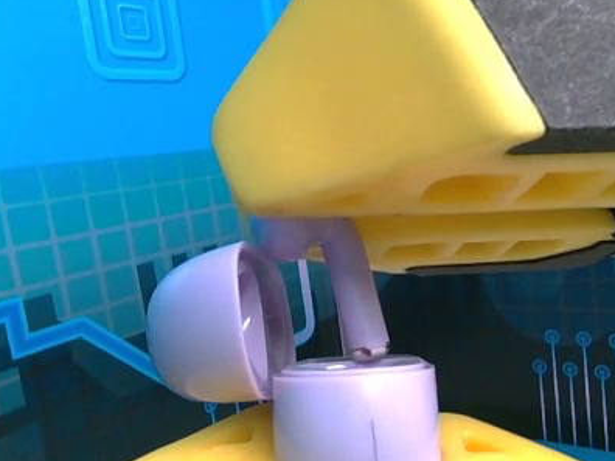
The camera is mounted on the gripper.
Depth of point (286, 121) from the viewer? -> Maybe 7.3 cm.
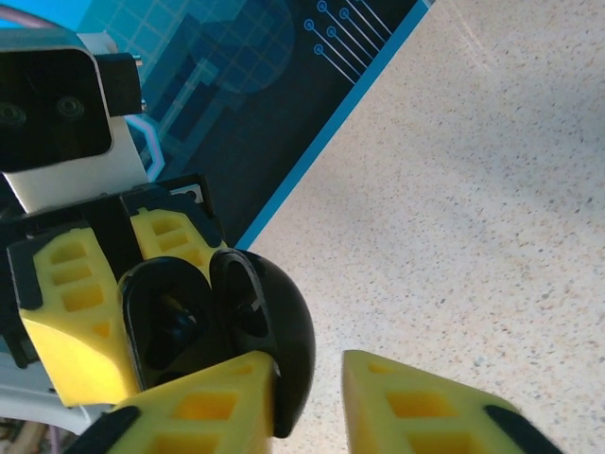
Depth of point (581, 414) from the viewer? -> Maybe 23.1 cm.
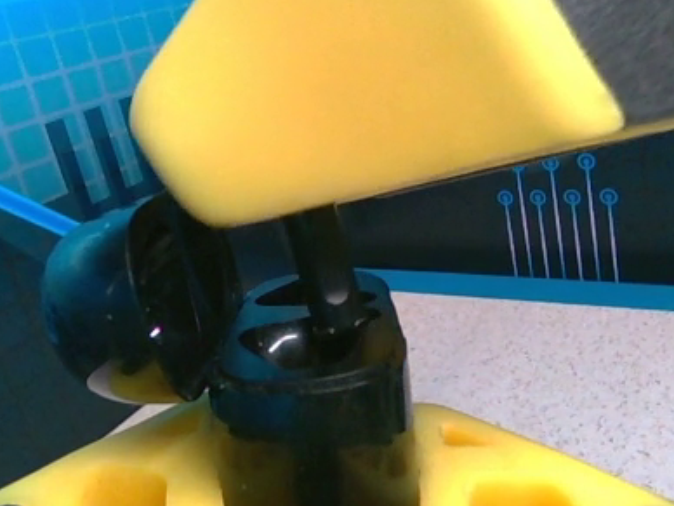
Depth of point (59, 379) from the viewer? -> Maybe 61.2 cm.
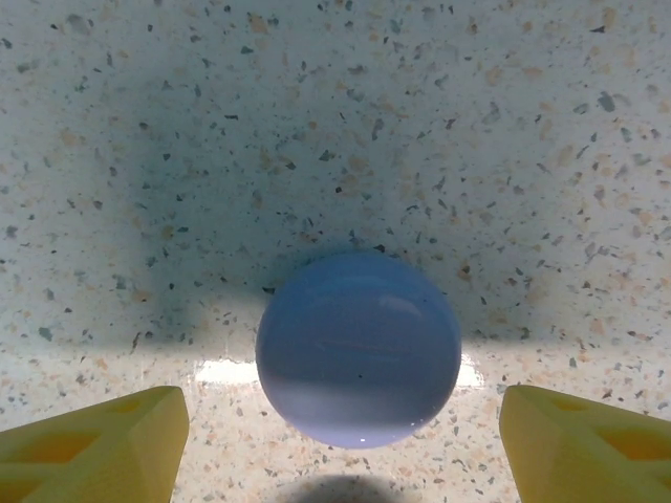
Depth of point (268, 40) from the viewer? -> Maybe 9.2 cm.
